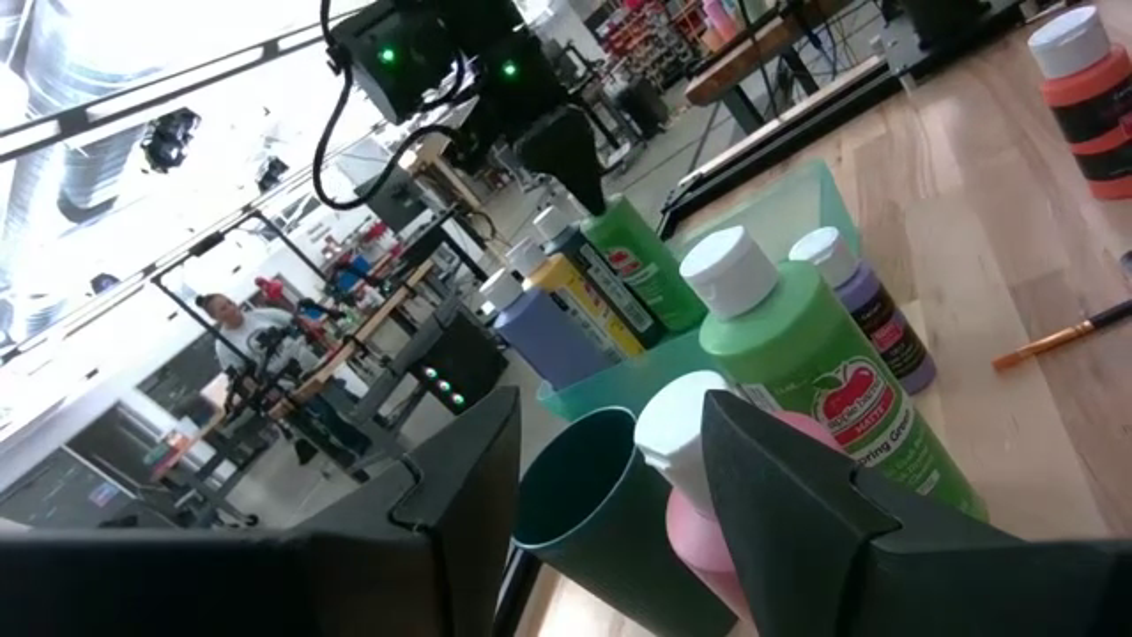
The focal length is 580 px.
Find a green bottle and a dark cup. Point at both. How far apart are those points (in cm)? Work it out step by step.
Green bottle: pixel (646, 266), depth: about 51.2 cm
Dark cup: pixel (607, 533), depth: about 23.3 cm
Offset in the image plane: about 14.7 cm
Depth offset = 51.2 - 23.3 = 27.9 cm
Total distance = sqrt(offset in the image plane^2 + depth offset^2) = sqrt(14.7^2 + 27.9^2) = 31.5 cm
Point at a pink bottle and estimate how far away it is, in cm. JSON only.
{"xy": [665, 436], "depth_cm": 13.0}
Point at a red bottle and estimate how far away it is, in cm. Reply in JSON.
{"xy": [1086, 64], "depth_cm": 28.0}
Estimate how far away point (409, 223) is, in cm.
347.6
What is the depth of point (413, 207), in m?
3.502
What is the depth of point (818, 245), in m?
0.288
